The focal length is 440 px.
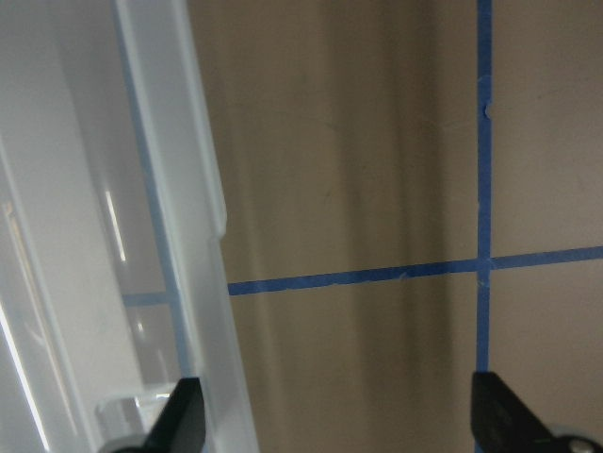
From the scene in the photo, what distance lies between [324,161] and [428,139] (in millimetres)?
75

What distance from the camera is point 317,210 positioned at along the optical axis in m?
0.32

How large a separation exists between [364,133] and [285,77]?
66mm

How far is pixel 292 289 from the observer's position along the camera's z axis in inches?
13.24

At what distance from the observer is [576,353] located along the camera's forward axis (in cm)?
35.8

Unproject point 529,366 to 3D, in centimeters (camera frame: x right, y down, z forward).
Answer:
(18.6, 11.5, 36.0)

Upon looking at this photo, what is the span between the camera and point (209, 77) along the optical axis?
11.63 inches

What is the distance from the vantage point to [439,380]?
361 millimetres

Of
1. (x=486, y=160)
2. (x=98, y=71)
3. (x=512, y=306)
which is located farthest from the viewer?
(x=512, y=306)

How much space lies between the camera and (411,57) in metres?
0.30

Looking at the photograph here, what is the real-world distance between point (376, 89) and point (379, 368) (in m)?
0.22

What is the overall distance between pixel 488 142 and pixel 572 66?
0.07m

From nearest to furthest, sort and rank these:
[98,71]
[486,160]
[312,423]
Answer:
1. [98,71]
2. [486,160]
3. [312,423]

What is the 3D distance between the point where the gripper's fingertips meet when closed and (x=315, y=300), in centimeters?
17.9

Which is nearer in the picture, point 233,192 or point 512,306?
point 233,192

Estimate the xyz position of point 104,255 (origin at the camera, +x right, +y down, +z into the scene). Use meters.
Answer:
(-0.147, 0.021, 0.323)

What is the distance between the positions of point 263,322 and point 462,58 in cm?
23.8

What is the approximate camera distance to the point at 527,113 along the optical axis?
1.010ft

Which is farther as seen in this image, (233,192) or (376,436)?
(376,436)

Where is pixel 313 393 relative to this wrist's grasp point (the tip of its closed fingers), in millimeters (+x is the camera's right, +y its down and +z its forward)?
(-4, 79, 200)

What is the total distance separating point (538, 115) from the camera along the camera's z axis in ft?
1.01

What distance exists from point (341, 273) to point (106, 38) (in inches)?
9.02

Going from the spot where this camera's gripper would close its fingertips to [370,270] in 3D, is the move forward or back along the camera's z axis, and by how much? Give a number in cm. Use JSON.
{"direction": "forward", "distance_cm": 17.5}

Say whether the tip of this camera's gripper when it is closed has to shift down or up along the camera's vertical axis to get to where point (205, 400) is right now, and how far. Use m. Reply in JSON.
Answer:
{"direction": "down", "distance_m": 0.084}

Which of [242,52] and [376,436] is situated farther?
[376,436]

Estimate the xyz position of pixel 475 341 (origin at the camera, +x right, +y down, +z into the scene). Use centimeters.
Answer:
(13.8, 9.2, 35.3)

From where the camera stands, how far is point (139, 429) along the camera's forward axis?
1.161ft
